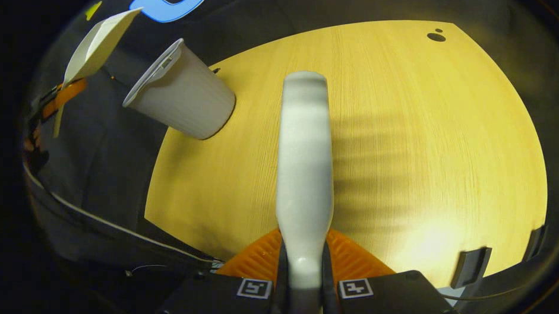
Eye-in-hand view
Of point <339, 261> and point <343, 110>, the one nearer the lens is point <339, 261>.
The distance of point <416, 102> from point <339, 261> is about 0.301 m.
From the lens, point <185, 105> is about 0.351 m away.
Checking point <243, 37> against point <304, 57>, the farther from the camera turns out to be point <243, 37>.
Straight-line distance, point <288, 19> to point <185, 105>: 0.433 m.
The scene depth at point <288, 19> is 0.443 m.
From the lens, point <416, 102> is about 0.244 m away.
